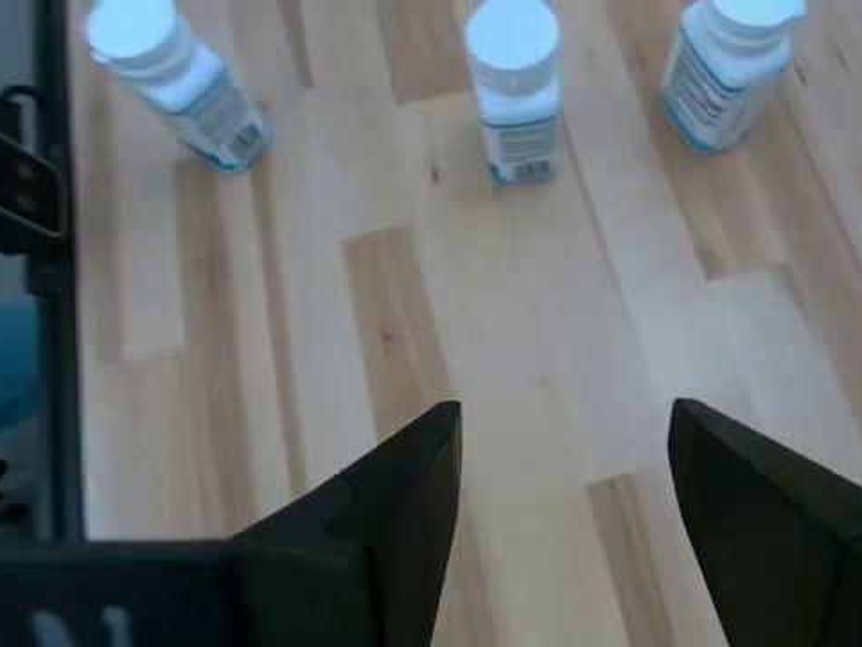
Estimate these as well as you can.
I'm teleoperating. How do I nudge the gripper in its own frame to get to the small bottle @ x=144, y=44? 16.8 cm to the left, 8.2 cm up and 17.7 cm forward
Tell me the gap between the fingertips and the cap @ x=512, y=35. 19.4 cm
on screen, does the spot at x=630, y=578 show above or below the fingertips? below
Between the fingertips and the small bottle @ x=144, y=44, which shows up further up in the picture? the small bottle @ x=144, y=44
